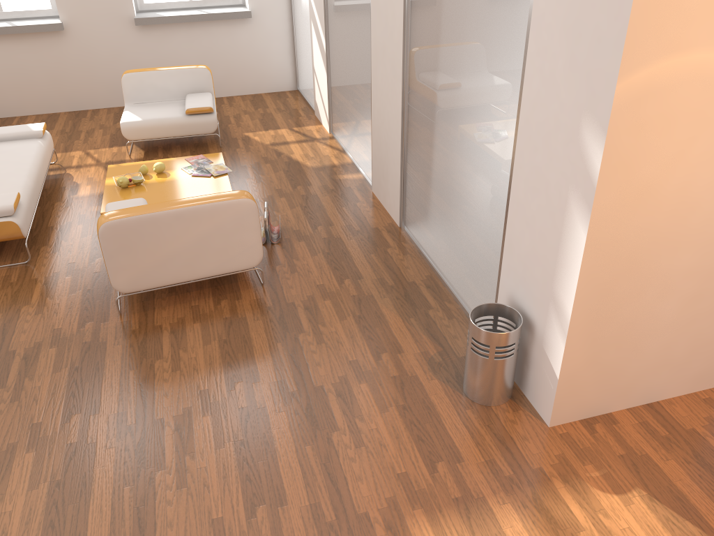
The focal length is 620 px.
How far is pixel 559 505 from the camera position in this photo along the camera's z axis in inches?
101

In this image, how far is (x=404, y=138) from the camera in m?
4.30

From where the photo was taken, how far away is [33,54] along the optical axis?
702 cm

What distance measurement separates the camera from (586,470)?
270 centimetres

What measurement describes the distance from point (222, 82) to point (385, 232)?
4.18 m

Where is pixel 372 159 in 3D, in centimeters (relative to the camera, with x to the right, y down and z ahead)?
(13, -90, 511)

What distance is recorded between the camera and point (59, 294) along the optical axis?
399 cm

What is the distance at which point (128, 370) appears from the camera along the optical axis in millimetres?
3337

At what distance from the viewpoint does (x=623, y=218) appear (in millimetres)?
2401

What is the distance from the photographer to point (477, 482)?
266 cm

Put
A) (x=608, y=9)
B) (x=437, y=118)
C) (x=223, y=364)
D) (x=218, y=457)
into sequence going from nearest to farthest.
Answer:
(x=608, y=9)
(x=218, y=457)
(x=223, y=364)
(x=437, y=118)

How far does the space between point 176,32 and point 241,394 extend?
5.60 metres

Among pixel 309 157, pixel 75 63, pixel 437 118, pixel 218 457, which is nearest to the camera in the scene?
pixel 218 457

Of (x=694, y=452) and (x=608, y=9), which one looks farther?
(x=694, y=452)

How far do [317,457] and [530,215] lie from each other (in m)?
1.45

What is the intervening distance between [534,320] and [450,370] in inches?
23.3

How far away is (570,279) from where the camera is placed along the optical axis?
100 inches

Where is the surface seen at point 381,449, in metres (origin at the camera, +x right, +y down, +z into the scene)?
(0.11, 0.83, 2.83)

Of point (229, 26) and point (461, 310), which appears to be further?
point (229, 26)

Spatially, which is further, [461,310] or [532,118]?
[461,310]

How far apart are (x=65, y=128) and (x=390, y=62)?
4347mm

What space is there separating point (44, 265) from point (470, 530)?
338 centimetres

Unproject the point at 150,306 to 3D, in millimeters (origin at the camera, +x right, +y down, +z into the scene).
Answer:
(-1284, 237, 3855)
